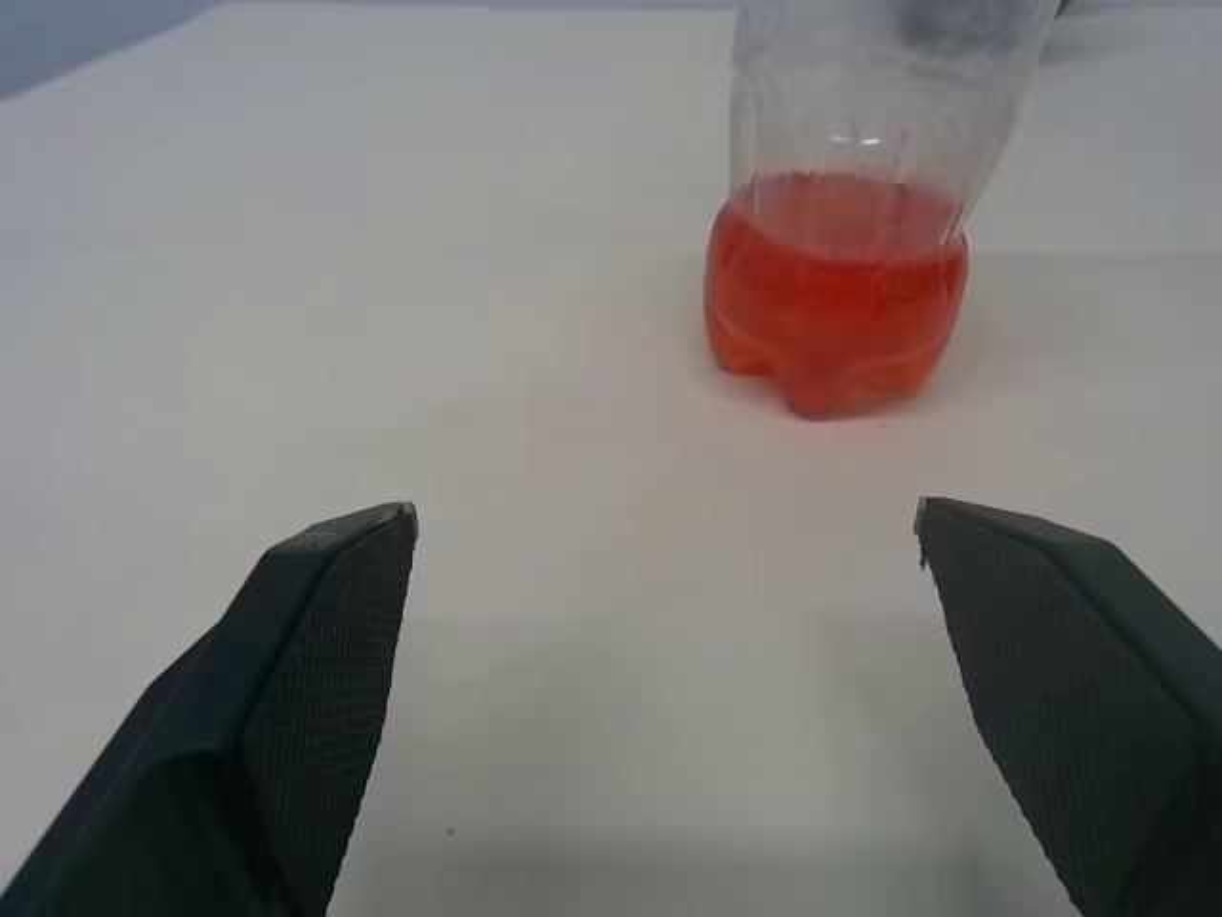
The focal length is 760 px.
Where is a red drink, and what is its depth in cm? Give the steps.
Position in the image: (833, 272)
Edge pixels: (705, 296), (961, 296)
Apparent span = 961 - 705 = 256 px
Actual span: about 5.9 cm
Depth = focal length * actual span / apparent span = 760 * 5.9 / 256 = 17.5 cm
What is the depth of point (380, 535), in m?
0.090
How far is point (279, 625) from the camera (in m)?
0.066
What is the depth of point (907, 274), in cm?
16.4
